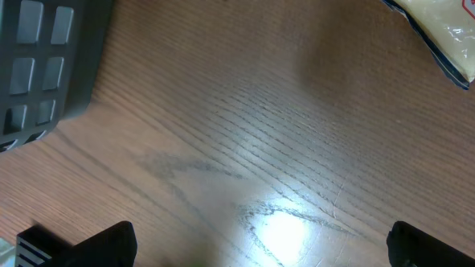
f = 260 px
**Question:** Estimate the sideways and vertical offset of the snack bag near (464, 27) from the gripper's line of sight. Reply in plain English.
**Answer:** You'd go 10.4 cm right and 6.8 cm up.

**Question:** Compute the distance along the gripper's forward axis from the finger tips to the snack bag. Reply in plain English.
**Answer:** About 7.2 cm along the axis.

